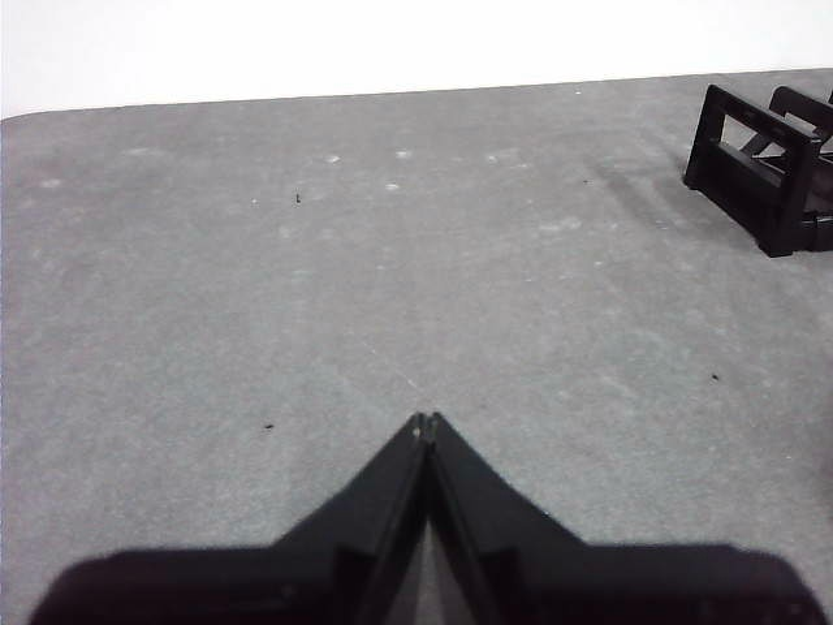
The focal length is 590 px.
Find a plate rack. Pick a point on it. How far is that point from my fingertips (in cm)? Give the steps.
Where the fingertips would meet: pixel (425, 432), depth ≈ 13.3 cm
Plate rack: pixel (763, 163), depth ≈ 42.1 cm
Ahead = object depth - fingertip depth = 42.1 - 13.3 = 28.8 cm
Right of the fingertips ≈ 23.9 cm
Down from the fingertips ≈ -13.3 cm
Distance = √(ahead² + right² + down²) = √(28.8² + 23.9² + (-13.3)²) = 39.7 cm
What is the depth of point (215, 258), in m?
0.40
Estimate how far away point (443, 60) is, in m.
0.70
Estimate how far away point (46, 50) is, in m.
0.64
